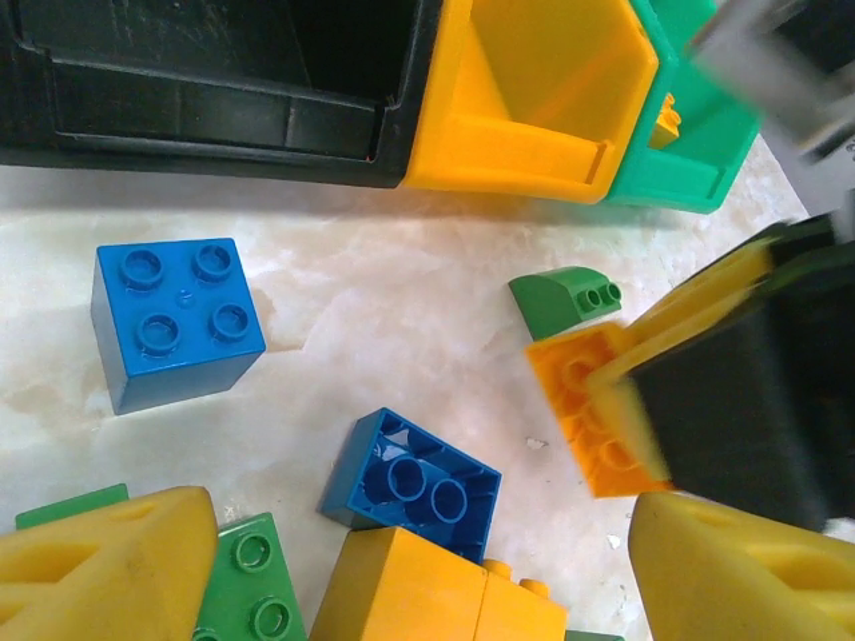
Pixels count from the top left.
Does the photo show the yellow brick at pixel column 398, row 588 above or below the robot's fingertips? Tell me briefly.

In the photo, the yellow brick at pixel column 398, row 588 is below the robot's fingertips.

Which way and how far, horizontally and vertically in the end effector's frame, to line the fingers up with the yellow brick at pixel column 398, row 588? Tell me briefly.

Go 0.6 cm to the left and 4.6 cm down.

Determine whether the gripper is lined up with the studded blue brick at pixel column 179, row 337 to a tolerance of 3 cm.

No.

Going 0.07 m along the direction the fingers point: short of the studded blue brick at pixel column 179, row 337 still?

No.

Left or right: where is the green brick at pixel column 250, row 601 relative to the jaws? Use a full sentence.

To reach the green brick at pixel column 250, row 601, the hand has to go left.

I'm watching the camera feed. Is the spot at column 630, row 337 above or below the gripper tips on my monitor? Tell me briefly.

The spot at column 630, row 337 appears above the gripper tips in the shot.

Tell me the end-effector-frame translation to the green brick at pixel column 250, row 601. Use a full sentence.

The gripper should go 4.1 cm to the left, 4.1 cm down and 1.3 cm forward.

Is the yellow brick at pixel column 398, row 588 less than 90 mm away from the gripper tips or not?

Yes.

